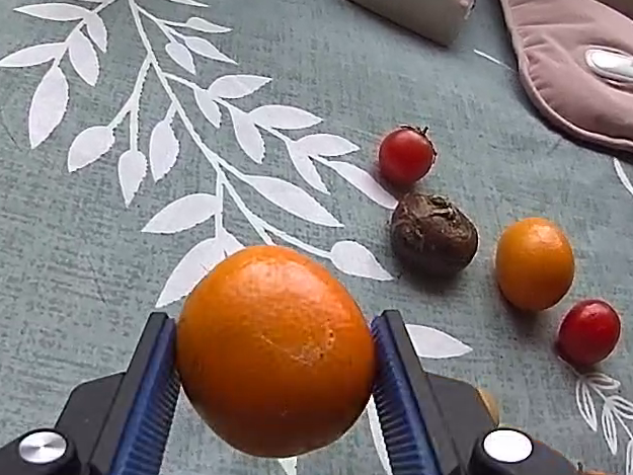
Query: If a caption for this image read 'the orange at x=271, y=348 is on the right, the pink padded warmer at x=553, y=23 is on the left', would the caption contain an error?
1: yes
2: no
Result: 1
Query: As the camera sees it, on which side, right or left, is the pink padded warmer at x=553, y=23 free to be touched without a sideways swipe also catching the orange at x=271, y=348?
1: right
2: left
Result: 1
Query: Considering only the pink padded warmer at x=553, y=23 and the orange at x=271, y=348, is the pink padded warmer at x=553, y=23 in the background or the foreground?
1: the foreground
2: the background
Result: 2
